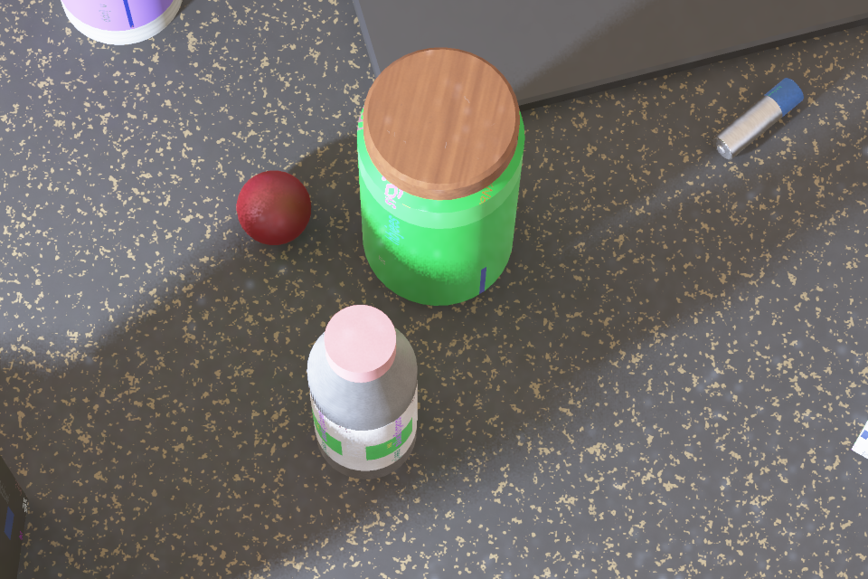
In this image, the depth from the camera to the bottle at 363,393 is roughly 0.91 m.
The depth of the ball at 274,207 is 1.02 m.
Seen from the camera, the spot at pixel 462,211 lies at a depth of 0.93 m.
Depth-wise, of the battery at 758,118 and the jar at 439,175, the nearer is the jar.
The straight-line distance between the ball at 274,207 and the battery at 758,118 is 0.24 m.
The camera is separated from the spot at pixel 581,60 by 1.08 m.
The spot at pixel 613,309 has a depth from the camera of 1.04 m.
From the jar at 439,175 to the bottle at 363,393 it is 0.10 m.
